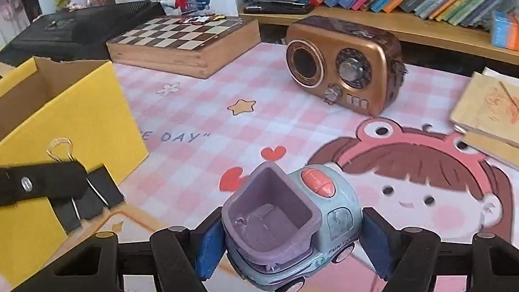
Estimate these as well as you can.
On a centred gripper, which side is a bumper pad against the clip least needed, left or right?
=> Right.
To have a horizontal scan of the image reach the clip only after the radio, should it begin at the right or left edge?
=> Right.
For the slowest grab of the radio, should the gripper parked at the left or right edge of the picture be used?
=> Left.
